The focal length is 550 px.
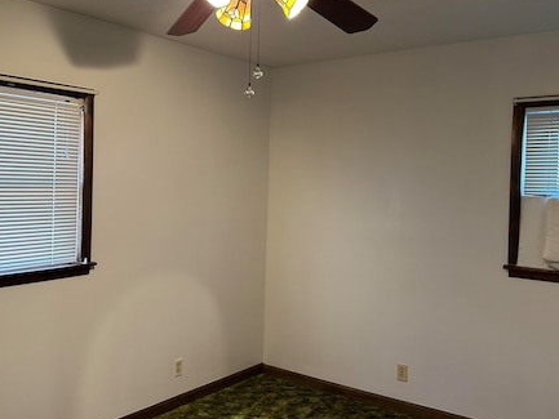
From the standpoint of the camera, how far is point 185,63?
3755mm

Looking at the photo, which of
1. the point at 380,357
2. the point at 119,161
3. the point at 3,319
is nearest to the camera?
the point at 3,319

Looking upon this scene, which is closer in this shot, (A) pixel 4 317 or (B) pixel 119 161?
(A) pixel 4 317

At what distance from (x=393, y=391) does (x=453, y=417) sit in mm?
424

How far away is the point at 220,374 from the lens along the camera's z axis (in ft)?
13.8

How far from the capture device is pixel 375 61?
3.99 m

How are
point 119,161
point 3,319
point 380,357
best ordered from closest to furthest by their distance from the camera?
1. point 3,319
2. point 119,161
3. point 380,357

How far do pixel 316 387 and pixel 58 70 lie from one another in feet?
9.65

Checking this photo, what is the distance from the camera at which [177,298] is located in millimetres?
3788

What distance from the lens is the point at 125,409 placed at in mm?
3457

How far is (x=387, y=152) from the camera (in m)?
3.98

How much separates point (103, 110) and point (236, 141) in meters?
1.26

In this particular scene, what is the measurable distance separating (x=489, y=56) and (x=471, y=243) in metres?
1.19

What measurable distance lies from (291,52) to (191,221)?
1394 millimetres

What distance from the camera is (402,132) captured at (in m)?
3.92

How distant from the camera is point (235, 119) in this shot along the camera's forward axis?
13.8ft

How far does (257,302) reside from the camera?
4538 millimetres

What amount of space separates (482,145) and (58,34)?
266 centimetres

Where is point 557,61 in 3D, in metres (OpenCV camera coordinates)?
(1.62, -0.87, 3.37)

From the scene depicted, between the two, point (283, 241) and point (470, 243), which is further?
point (283, 241)

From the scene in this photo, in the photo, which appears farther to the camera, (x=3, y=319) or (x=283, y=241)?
(x=283, y=241)

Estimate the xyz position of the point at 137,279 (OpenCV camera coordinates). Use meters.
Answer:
(-0.92, 0.45, 3.50)

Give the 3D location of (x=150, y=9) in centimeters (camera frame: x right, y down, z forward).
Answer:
(-71, -110, 294)
